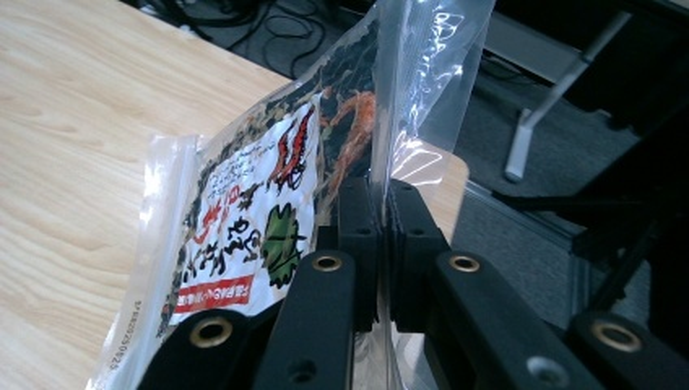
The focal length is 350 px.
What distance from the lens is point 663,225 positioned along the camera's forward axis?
3.253 feet

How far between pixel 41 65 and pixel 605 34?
4.907ft

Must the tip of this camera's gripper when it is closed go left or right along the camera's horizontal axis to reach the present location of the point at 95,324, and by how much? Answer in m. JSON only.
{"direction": "left", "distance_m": 0.228}

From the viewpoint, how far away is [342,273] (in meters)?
0.069

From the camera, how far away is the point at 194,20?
150.1 centimetres

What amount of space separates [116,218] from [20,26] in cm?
34.9

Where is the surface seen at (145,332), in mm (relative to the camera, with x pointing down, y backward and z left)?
(120, -306, 173)

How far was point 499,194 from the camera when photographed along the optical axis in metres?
1.264

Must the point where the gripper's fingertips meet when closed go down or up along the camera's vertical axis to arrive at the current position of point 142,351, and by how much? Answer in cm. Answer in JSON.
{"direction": "down", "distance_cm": 12.7}

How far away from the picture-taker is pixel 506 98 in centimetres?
164.7

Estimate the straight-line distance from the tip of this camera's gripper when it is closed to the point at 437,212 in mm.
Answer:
359

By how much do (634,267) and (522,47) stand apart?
0.889m

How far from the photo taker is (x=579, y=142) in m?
1.567

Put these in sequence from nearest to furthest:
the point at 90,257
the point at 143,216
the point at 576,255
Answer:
the point at 90,257, the point at 143,216, the point at 576,255

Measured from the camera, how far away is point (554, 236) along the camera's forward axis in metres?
1.231

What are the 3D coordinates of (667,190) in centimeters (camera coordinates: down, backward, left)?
(-1.0, -94.3, -86.9)

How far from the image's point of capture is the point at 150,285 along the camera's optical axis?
0.332 meters

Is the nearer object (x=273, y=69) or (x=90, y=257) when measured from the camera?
(x=90, y=257)

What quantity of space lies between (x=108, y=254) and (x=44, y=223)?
0.072 metres

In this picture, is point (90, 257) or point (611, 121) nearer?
point (90, 257)

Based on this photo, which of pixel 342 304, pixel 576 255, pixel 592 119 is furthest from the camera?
pixel 592 119

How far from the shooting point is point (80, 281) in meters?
0.324

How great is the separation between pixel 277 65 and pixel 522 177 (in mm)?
1076

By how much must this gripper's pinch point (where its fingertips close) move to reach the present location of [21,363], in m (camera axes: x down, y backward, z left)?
(0.129, -0.171, 0.268)

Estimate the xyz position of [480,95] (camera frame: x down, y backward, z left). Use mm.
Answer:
(-458, -1618, -626)

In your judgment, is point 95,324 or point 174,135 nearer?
point 95,324

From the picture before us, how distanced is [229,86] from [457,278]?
1.645 ft
